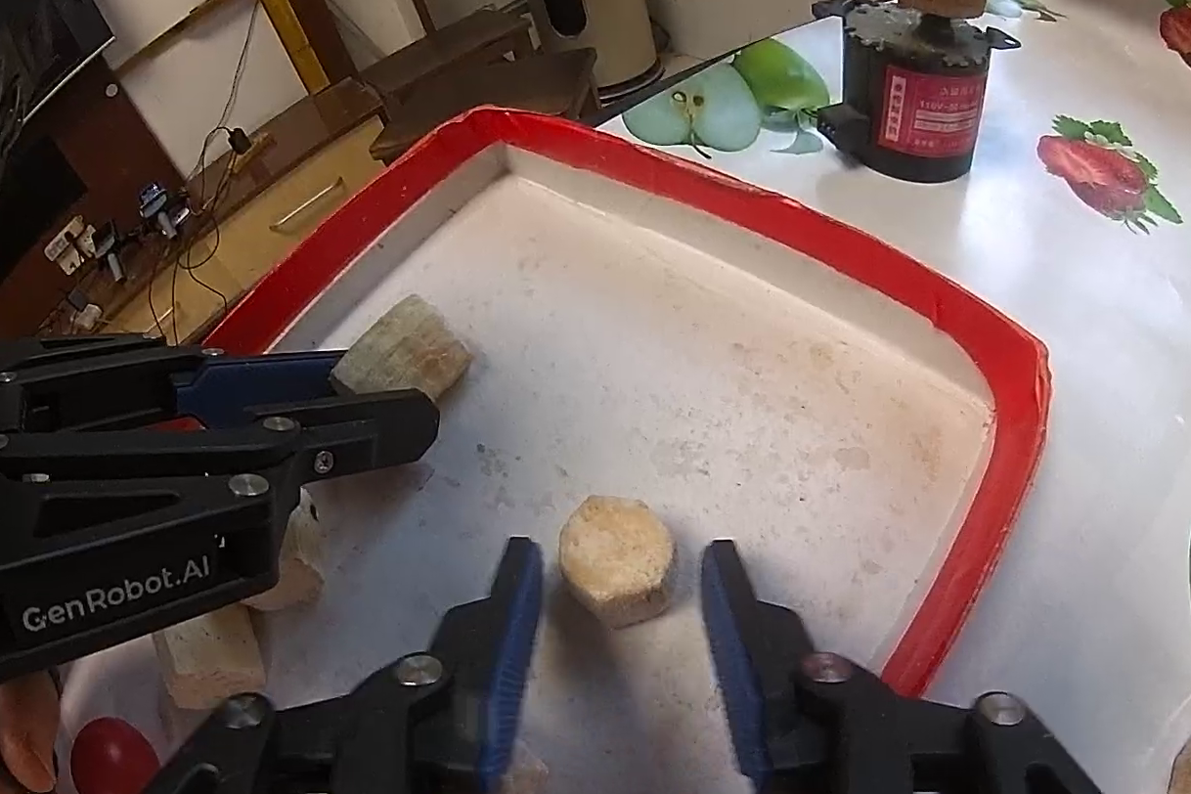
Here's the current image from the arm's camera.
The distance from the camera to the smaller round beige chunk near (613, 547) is 12.0 cm.
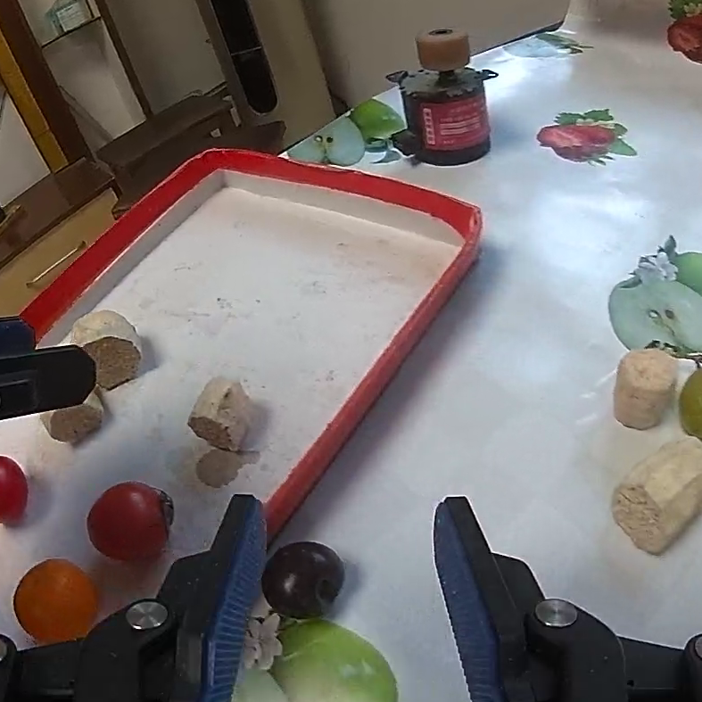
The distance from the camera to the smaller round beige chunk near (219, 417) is 21.7 cm.
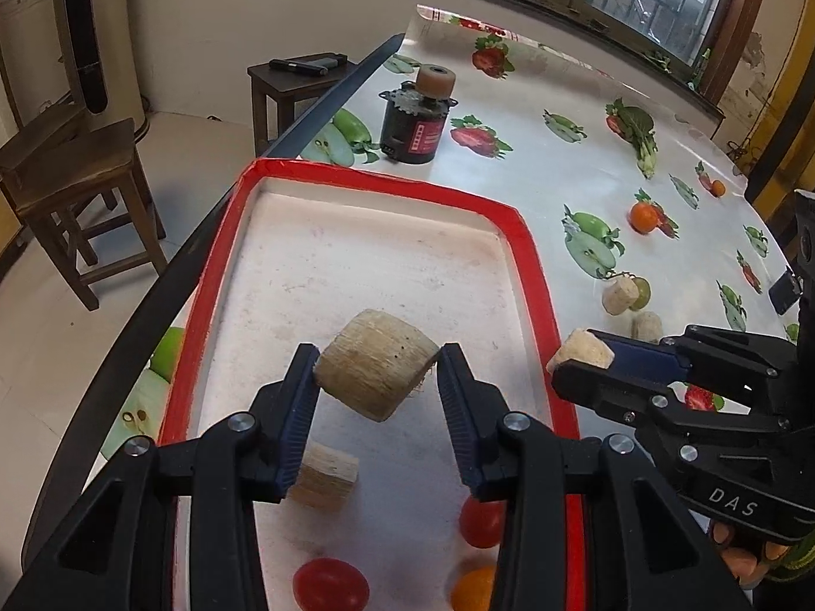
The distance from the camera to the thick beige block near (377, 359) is 10.3 cm.
